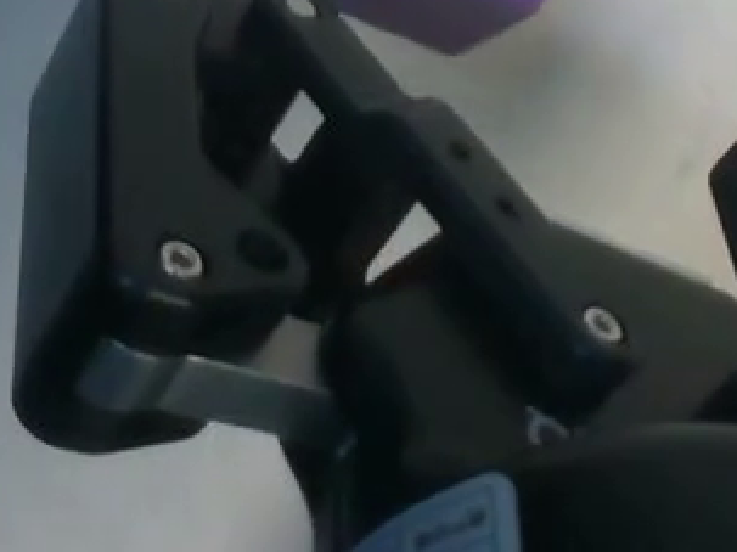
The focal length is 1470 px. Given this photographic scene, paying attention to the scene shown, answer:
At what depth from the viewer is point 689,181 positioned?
12.55 inches

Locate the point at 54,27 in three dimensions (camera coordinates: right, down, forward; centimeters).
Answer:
(-6.3, -4.9, 29.2)

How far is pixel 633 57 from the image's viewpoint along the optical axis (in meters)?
0.300

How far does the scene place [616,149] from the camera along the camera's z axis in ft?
1.029

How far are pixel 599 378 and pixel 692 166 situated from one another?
18.6 cm

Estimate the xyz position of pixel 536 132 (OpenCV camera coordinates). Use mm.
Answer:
(35, -30, 310)

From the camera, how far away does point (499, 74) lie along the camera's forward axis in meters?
0.301

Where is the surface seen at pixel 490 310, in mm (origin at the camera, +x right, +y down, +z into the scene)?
(12, 3, 150)

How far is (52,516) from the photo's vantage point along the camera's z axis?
380 millimetres

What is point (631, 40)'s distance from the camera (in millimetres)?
297

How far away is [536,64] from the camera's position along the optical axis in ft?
0.985

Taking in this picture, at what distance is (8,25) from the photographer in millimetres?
292

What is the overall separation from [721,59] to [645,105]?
1.7cm

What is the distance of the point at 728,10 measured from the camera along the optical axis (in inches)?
11.57
